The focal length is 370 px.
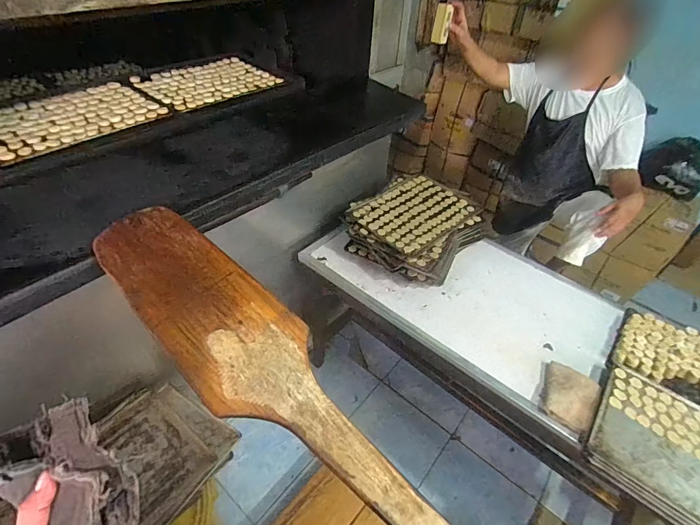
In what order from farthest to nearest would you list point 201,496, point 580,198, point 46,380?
point 580,198
point 46,380
point 201,496

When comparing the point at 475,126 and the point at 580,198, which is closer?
the point at 580,198

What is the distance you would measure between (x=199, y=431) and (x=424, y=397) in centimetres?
110.4

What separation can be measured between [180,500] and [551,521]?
1.440 metres

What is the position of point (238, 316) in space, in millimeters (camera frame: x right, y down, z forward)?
(-186, 90, 621)

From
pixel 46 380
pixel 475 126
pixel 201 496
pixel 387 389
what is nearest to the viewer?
pixel 201 496

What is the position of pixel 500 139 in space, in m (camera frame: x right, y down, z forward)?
(0.994, -0.809, 2.453)

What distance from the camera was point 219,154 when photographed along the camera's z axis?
2.779 feet

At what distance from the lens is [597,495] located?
140.1 centimetres

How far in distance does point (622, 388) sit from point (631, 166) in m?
0.919

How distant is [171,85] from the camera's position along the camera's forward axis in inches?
50.36

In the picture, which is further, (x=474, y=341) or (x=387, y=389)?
(x=387, y=389)

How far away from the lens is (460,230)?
139.1 cm

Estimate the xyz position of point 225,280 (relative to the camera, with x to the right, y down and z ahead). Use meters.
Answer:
(-0.214, 0.031, 0.642)

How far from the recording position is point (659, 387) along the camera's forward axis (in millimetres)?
1053

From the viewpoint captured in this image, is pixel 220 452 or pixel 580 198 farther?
pixel 580 198

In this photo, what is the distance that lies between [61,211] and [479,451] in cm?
176.4

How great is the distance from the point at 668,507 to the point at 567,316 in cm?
56.6

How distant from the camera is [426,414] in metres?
1.784

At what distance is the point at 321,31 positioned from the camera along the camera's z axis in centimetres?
136.7

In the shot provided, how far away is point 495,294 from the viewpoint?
133.6 cm

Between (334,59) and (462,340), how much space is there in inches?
43.41

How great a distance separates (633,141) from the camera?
1420mm
